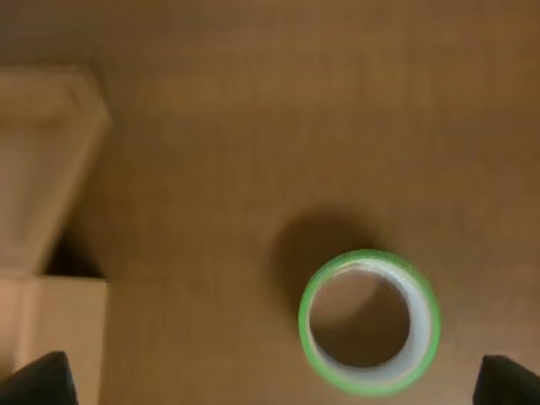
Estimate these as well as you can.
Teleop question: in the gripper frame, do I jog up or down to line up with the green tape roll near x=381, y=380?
Down
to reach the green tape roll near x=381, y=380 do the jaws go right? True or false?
True
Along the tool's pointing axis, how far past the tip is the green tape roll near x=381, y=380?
158 millimetres
